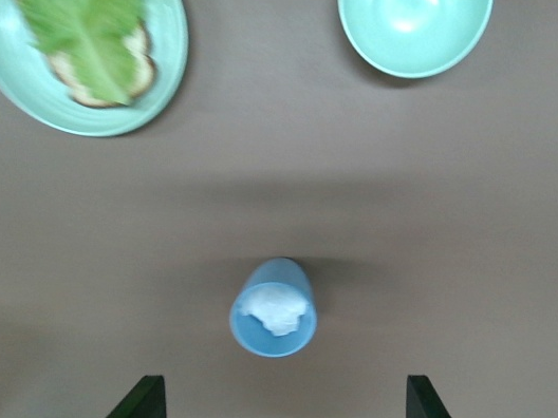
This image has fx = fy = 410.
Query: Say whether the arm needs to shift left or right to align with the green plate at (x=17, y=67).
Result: left
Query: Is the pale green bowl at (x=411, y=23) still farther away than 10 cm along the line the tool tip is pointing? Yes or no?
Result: yes
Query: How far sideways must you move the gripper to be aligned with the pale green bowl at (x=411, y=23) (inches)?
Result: right 4.2 in
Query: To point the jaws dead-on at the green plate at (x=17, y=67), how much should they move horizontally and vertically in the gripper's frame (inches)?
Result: left 11.1 in, then up 7.9 in
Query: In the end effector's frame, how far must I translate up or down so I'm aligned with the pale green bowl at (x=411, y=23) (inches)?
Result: up 9.5 in
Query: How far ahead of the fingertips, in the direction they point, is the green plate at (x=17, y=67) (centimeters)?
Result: about 25.6 cm
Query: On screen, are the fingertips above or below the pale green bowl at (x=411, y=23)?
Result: below
